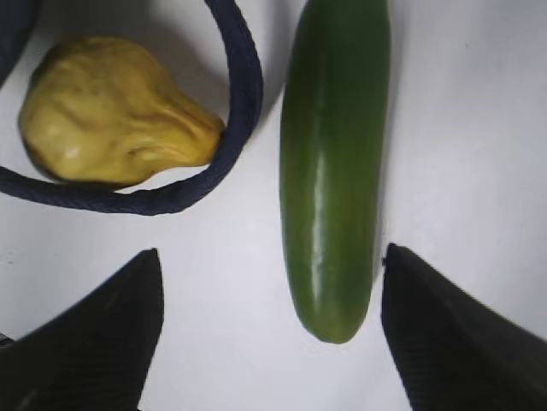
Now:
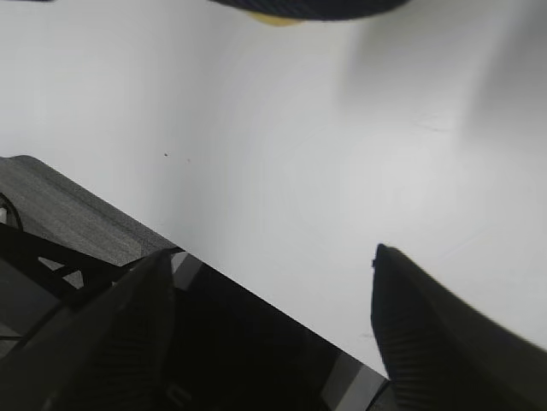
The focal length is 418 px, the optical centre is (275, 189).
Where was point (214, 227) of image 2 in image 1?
hidden
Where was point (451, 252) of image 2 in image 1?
[299, 353]
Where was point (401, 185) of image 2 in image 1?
[268, 303]
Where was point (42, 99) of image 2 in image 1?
out of view
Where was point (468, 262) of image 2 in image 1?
[309, 361]
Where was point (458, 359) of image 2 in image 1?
on the gripper
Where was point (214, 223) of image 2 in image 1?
hidden
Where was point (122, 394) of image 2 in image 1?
on the gripper
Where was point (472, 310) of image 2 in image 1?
on the gripper
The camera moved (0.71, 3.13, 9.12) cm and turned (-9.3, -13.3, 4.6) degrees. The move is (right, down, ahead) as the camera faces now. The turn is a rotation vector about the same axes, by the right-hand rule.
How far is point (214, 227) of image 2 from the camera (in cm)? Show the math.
Match in image 1: hidden, so can't triangulate
Depth by eye ≈ 28.4 cm
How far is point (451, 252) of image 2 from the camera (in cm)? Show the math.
Match in image 1: (299, 353)
Lens distortion: small
Without the rotation = (299, 353) rotated by (9.3, 13.3, -4.6) degrees = (406, 278)
Shift in x = 406 − 451 = -45 px
Pixels from centre = 406 − 275 = 131 px
Depth = (focal length × move right − pixels from centre × move ahead) ÷ shift = (418 × 0.71 − 131 × 9.12) ÷ (-45) = (296.78 − 1194.72) ÷ (-45) = -897.94 ÷ (-45) = 20.0 cm
